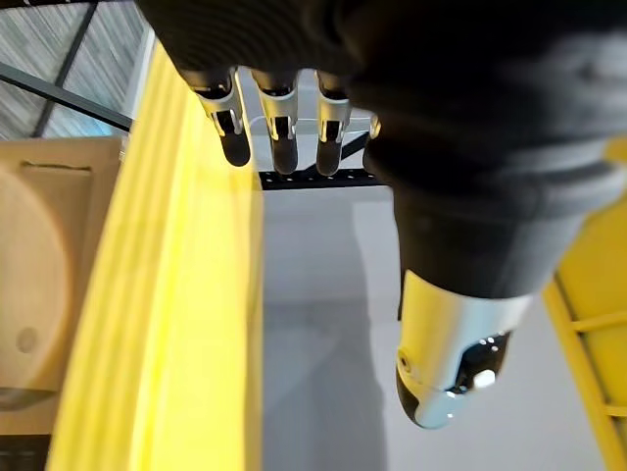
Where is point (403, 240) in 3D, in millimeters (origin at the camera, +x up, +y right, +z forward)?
(1, 20, 74)

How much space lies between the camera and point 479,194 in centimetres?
5.6

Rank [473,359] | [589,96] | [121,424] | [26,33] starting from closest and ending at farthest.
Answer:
[589,96] → [473,359] → [121,424] → [26,33]

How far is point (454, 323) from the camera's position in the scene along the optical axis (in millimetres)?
71

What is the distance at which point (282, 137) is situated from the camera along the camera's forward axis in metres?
0.164

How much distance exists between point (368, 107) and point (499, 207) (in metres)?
0.032

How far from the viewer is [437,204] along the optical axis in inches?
2.38

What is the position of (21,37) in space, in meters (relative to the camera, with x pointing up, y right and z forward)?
(0.603, -0.883, 0.844)

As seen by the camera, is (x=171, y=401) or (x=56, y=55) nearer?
(x=171, y=401)

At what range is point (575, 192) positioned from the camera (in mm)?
54

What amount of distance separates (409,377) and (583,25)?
0.086 m

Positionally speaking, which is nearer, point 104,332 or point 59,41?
point 104,332

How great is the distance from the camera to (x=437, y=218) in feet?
0.203

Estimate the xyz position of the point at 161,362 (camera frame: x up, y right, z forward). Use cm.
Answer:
(-8.2, -11.1, 20.5)

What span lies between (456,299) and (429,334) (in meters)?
0.013

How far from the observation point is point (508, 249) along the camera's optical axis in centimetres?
6.1

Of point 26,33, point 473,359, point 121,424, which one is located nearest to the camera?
point 473,359

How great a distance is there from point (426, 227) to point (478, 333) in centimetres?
2.9

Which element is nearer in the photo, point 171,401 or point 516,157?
point 516,157

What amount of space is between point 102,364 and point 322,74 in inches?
8.20

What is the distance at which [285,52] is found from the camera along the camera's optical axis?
7.4 cm

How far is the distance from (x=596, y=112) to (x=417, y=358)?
6.6cm

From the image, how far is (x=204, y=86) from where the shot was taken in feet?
0.374
